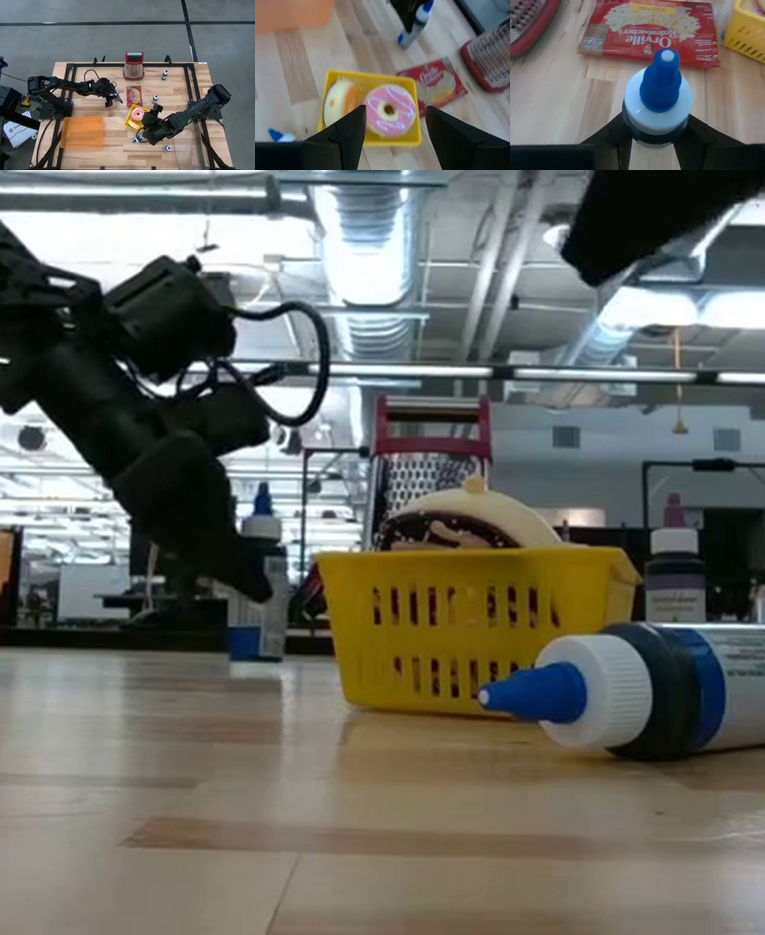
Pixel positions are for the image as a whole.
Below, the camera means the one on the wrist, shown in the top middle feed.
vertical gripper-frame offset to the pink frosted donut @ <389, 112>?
Down by 6.8 centimetres.
